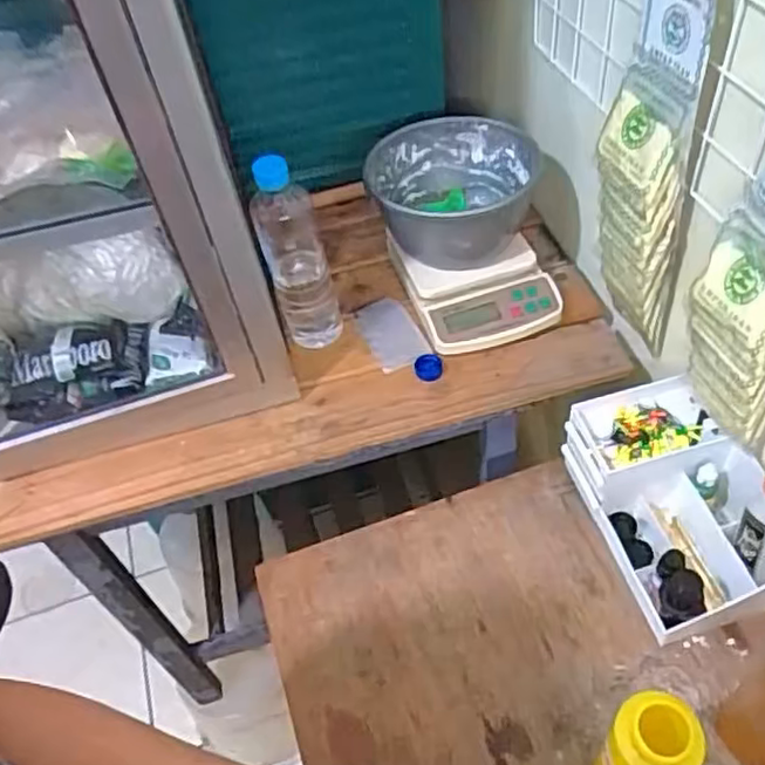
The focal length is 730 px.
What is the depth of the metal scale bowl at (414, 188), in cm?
86.1
